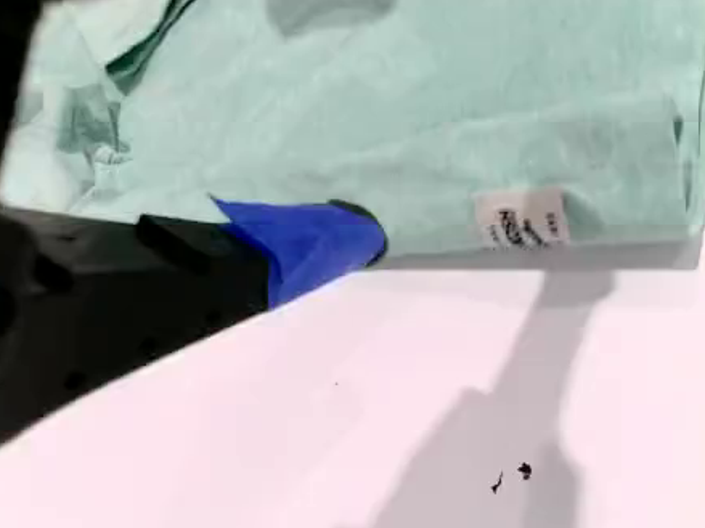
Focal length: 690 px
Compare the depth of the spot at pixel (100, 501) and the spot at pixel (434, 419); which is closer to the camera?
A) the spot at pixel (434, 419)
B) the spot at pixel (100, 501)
A)
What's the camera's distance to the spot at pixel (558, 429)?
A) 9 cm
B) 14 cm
B)
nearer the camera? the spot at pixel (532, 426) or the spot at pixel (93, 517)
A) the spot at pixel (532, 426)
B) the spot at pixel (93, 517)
A)
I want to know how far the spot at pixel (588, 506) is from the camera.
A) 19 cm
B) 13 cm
B)
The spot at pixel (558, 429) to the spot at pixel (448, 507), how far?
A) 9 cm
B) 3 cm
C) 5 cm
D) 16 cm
B)
